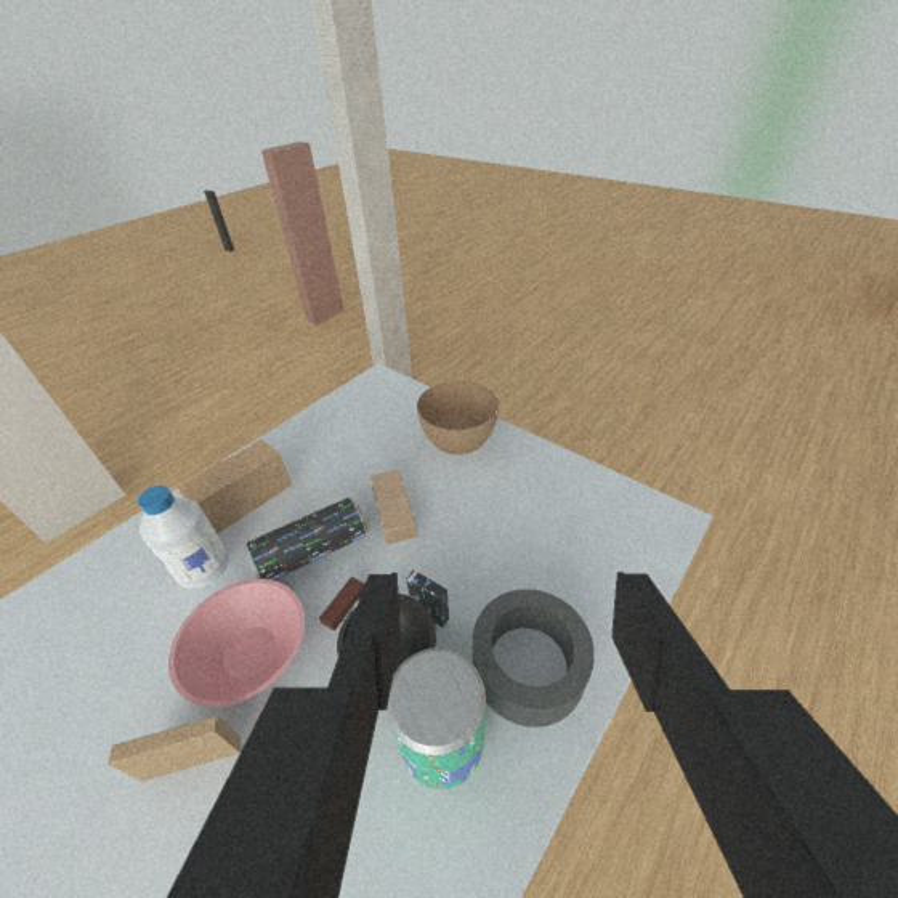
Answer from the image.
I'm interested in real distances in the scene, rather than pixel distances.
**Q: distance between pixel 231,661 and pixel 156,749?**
10.7 cm.

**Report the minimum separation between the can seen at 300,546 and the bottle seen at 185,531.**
3.2 cm.

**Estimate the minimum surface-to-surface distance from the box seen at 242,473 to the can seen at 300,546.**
7.3 cm.

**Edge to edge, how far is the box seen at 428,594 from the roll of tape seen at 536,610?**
3.7 cm.

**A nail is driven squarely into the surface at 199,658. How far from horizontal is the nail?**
44 deg.

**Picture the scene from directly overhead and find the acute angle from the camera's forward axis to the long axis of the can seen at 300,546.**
61 deg.

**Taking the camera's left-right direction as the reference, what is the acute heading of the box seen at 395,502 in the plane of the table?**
73 deg.

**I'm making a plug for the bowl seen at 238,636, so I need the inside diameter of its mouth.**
11.8 cm.

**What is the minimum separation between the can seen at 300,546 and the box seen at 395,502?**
1.7 cm.

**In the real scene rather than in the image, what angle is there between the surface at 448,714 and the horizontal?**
0 deg.

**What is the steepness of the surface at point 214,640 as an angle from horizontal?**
45 deg.

